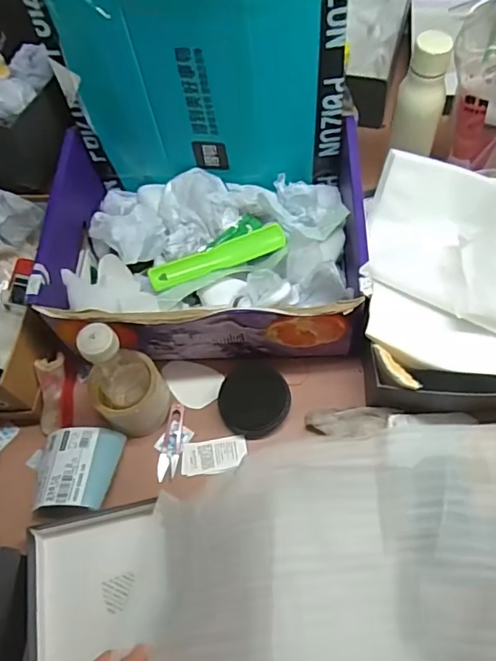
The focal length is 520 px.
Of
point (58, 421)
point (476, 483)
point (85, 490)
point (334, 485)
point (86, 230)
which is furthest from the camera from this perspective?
point (86, 230)

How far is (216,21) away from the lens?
0.61 metres

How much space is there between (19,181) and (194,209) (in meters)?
0.24

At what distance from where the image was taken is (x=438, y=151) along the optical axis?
0.80 m

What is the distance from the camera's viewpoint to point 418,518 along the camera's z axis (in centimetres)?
46.2

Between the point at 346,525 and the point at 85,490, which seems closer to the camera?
the point at 346,525

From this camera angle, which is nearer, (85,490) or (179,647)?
(179,647)

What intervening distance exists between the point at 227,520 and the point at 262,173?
1.645 ft

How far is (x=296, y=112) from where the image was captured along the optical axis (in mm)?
703

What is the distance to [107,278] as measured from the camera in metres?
0.73

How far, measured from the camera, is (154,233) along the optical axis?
753 millimetres

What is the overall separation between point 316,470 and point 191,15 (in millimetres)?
512

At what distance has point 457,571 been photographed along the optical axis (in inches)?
17.24

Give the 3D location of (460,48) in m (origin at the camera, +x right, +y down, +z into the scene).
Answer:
(0.262, -0.344, 0.657)

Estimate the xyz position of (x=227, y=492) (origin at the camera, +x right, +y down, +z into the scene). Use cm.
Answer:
(-2.1, 17.1, 53.6)

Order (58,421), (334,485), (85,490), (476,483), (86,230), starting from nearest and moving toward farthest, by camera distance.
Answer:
(476,483)
(334,485)
(85,490)
(58,421)
(86,230)

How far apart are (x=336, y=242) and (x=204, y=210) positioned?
207 mm

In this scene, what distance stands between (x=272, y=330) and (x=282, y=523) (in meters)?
0.25

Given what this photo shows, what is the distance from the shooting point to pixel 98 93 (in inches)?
28.25

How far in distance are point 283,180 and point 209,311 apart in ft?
0.92

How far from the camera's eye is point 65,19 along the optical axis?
0.64 m

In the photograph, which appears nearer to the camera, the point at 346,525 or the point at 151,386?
the point at 346,525

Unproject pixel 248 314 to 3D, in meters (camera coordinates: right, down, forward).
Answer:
(0.001, -0.017, 0.620)
